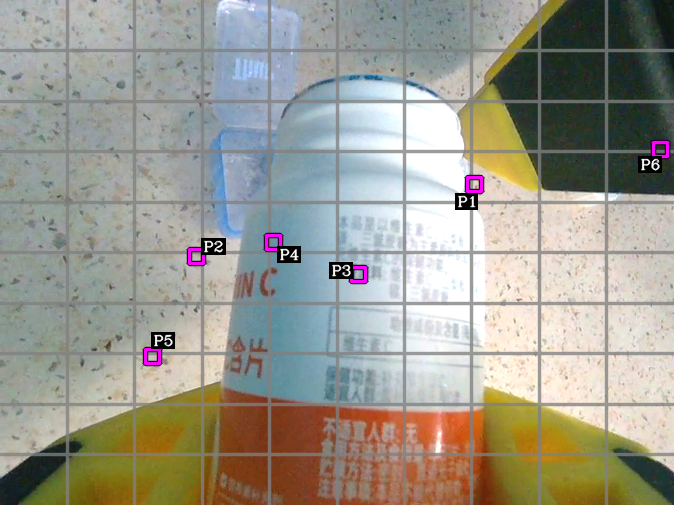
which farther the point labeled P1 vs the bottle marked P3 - The point labeled P1
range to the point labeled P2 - 15.7 cm
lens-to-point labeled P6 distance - 9.7 cm
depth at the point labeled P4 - 6.2 cm
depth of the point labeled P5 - 14.6 cm
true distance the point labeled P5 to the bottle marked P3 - 11.8 cm
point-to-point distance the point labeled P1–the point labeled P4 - 18.2 cm
